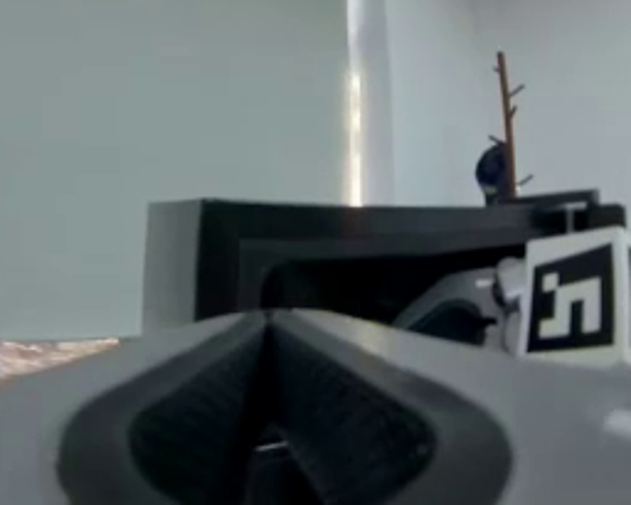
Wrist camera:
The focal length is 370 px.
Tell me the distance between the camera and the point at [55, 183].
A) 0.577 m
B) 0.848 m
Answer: B
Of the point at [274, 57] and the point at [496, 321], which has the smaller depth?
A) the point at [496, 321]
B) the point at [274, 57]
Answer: A
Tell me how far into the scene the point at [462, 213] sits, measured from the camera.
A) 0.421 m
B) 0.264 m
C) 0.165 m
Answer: B
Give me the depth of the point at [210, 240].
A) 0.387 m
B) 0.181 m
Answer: B
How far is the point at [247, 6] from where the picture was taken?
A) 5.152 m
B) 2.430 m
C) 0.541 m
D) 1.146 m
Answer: D
